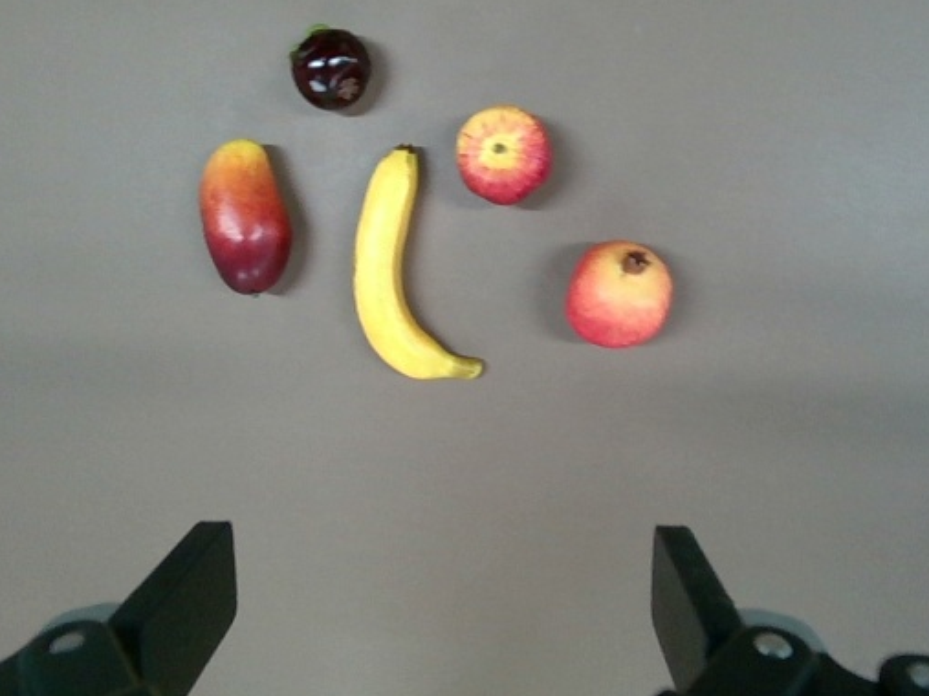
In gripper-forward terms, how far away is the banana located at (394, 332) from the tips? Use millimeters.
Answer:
393 mm.
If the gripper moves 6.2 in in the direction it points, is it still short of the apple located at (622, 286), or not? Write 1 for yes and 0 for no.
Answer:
1
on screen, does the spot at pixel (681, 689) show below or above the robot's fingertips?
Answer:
Below.
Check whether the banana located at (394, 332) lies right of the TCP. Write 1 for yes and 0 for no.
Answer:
0
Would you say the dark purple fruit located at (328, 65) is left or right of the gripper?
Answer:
Left.
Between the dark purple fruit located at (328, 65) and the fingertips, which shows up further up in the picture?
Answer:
The dark purple fruit located at (328, 65).
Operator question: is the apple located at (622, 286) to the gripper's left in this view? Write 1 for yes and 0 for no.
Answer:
0
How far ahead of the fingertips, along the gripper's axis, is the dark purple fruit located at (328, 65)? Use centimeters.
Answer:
38.1 cm.
